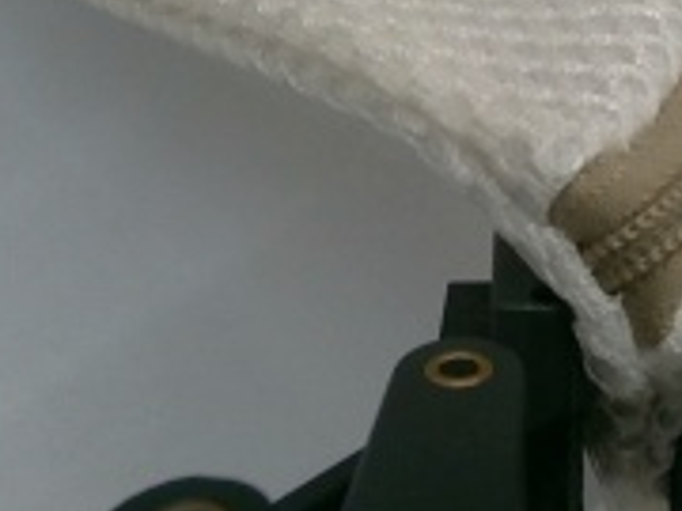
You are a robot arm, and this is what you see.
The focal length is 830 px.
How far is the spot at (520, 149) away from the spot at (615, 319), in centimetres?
1.8

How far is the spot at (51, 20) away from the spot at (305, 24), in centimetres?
9.9

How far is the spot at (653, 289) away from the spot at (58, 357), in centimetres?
9.8

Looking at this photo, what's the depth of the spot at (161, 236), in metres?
0.148

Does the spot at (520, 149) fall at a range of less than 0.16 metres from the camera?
yes

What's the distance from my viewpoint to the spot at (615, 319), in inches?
2.8

